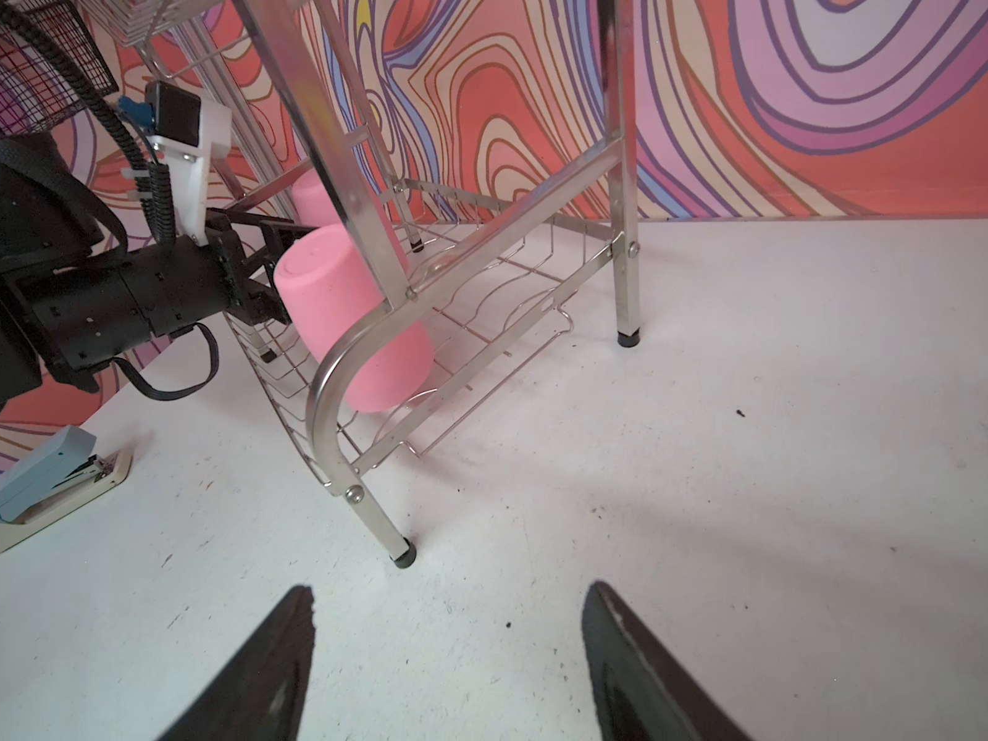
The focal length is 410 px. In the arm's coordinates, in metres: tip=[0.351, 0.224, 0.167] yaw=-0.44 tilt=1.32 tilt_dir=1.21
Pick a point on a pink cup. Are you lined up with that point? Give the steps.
Pink cup: pixel (326, 286)
Spot straight below the gripper: (542, 734)
Offset right in the picture ≈ -0.067 m
Offset up in the picture ≈ 0.170 m
Picture right, in the arm's axes = (cos(yaw), sin(yaw)) = (cos(-0.44), sin(-0.44)) = (0.905, -0.426)
Picture up, in the arm's axes = (-sin(yaw), cos(yaw)) = (0.426, 0.905)
Move = offset right × picture right + offset up × picture up = -0.067 × (0.905, -0.426) + 0.170 × (0.426, 0.905) = (0.012, 0.182) m
Target = tip + move = (0.351, 0.224) + (0.012, 0.182) = (0.363, 0.406) m
Length of the move = √(0.012² + 0.182²) = 0.182 m
Lined up (within 0.02 m)? 0.182 ≥ 0.02, so no
